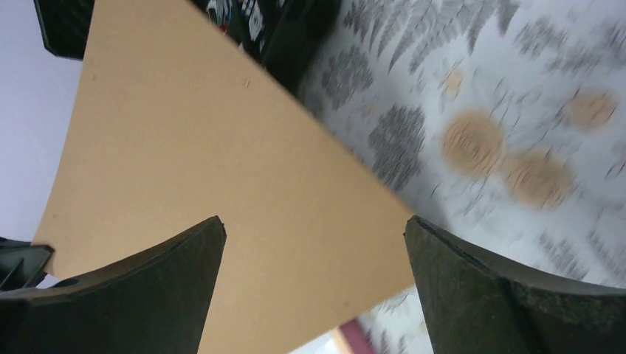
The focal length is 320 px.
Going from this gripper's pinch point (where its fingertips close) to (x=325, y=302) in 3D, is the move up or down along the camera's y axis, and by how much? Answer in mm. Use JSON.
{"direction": "down", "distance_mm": 82}

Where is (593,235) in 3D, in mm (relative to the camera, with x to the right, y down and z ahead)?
(123, 25, 141)

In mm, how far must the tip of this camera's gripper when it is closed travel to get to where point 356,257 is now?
100

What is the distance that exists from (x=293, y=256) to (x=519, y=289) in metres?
0.21

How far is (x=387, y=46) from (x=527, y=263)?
0.17 m

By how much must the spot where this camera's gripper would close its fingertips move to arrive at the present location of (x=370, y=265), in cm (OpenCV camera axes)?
(4.1, 4.4, 8.5)

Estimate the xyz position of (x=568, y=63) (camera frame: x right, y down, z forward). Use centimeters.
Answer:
(11.7, -5.4, 14.6)

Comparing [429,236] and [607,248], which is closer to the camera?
[429,236]

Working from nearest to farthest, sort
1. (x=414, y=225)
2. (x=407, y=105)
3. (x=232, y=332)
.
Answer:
(x=414, y=225) → (x=407, y=105) → (x=232, y=332)

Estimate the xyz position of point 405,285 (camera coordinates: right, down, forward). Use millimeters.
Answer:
(64, 75, 228)

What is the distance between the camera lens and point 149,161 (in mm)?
279

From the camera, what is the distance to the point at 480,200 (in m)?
0.18

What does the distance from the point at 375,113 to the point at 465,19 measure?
3.55 inches

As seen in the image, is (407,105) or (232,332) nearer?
(407,105)

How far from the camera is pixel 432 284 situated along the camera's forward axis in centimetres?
11.2

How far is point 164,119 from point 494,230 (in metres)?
0.25

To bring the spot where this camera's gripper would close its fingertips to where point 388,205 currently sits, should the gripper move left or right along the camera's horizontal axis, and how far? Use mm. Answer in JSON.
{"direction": "right", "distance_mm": 49}

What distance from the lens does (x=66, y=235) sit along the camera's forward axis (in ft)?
1.21

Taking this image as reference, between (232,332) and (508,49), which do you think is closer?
(508,49)

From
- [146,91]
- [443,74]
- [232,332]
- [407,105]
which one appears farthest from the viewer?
[232,332]

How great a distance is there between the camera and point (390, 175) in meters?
0.24

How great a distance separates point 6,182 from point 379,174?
0.80 meters

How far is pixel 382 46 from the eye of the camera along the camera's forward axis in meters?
0.25

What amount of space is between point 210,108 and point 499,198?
200mm

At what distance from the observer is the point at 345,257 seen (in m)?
0.24

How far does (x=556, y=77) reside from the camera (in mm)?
150

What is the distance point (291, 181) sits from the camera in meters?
0.23
